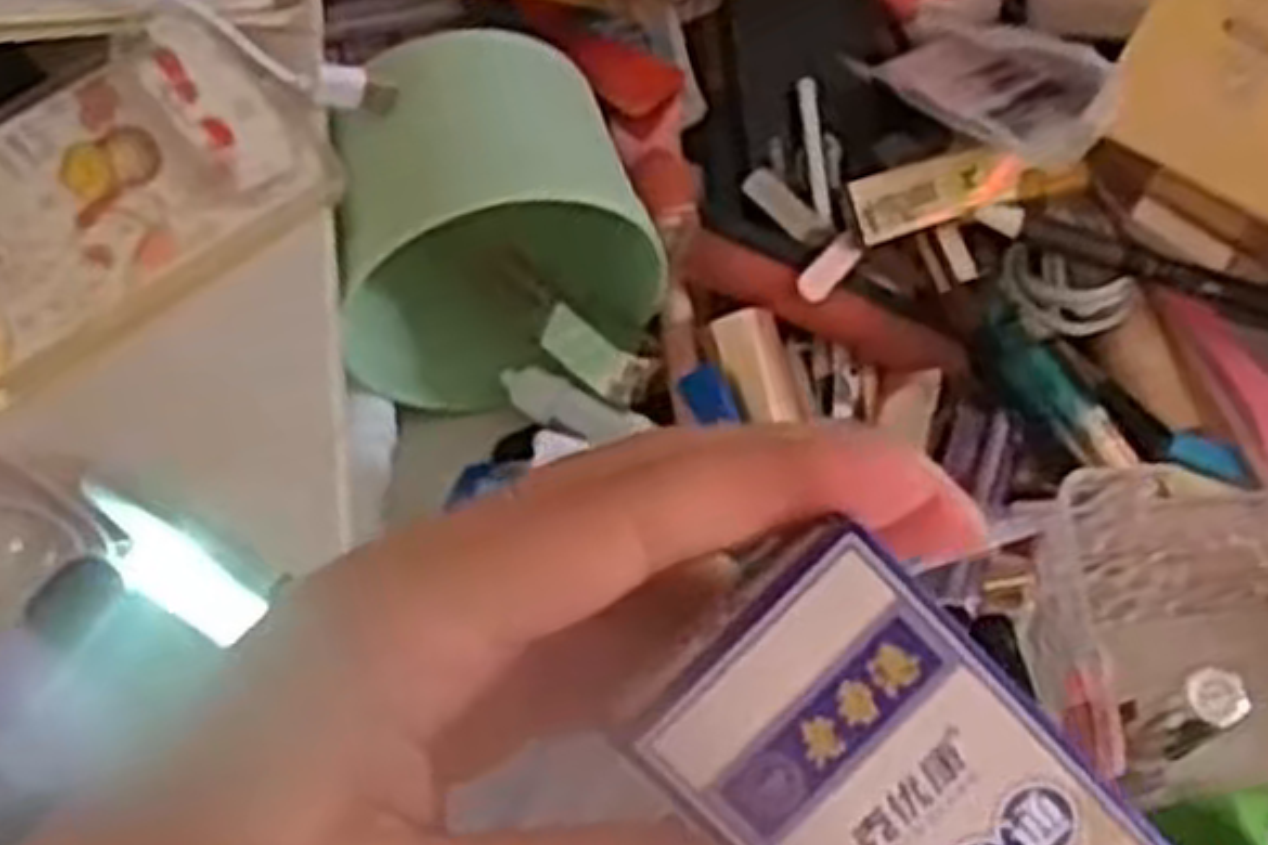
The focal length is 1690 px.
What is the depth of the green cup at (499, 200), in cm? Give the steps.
Endpoints: (489, 28), (489, 415)
Real size ≈ 12.8 cm
Size in pixels = 415 − 28 = 387 px
Depth = focal length × real size / size in pixels = 1690 × 12.8 / 387 = 55.9 cm
